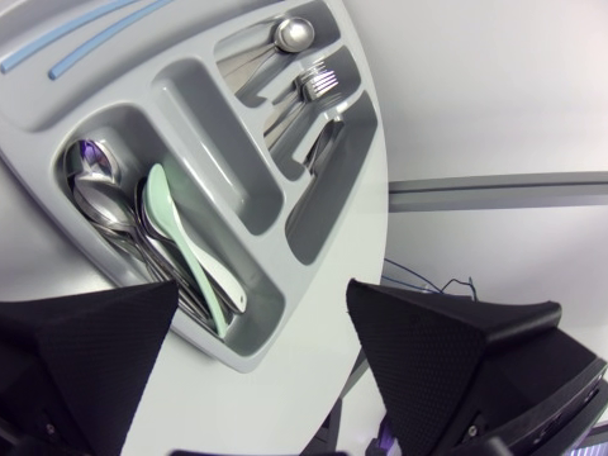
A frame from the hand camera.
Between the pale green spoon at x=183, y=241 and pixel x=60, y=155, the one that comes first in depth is pixel x=60, y=155.
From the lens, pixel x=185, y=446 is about 6.8 inches away.
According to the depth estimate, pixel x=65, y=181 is 4.1 inches from the camera.
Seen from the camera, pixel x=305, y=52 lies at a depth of 11.0 inches.
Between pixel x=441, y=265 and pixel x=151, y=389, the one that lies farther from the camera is pixel x=441, y=265.
